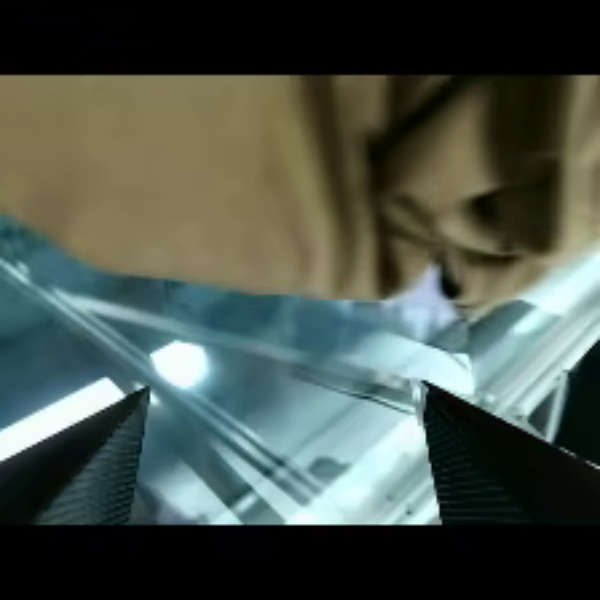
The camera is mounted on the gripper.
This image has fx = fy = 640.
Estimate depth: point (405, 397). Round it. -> Point (405, 397) sits 0.46 m from the camera.
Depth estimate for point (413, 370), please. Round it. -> The photo places point (413, 370) at a depth of 0.46 m.
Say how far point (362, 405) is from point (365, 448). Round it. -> The direct distance between point (362, 405) and point (365, 448) works out to 0.04 m.
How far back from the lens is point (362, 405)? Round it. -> In camera coordinates, point (362, 405) has a depth of 0.42 m.
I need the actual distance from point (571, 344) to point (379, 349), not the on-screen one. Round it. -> The real-world distance between point (571, 344) and point (379, 349) is approximately 0.35 m.
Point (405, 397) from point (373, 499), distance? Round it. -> The segment joining point (405, 397) and point (373, 499) has a length of 0.09 m.
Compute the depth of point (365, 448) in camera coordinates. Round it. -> The scene depth at point (365, 448) is 0.44 m.
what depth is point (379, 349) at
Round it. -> The distance from the camera to point (379, 349) is 0.43 m.
